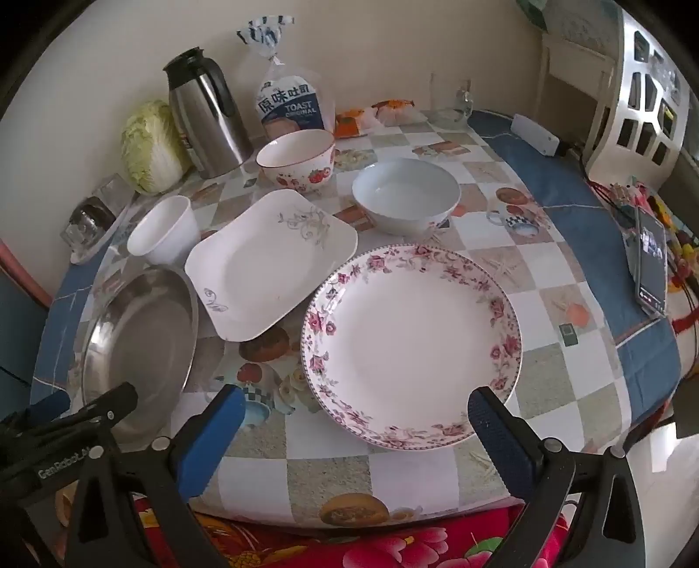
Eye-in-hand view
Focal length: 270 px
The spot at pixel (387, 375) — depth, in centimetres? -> 21.3cm
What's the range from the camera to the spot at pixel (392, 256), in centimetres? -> 25.0cm
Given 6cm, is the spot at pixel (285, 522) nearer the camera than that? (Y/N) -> N
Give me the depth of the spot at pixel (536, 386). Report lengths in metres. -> 0.192m
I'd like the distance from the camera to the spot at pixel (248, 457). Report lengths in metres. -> 0.191m
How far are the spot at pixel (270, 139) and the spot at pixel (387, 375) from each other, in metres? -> 0.459m
